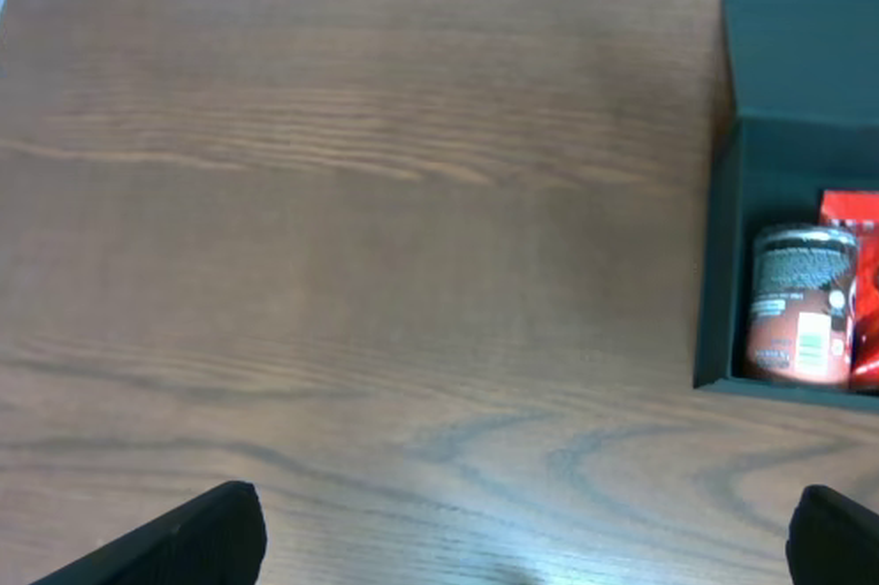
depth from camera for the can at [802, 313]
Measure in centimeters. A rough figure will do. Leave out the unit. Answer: 36
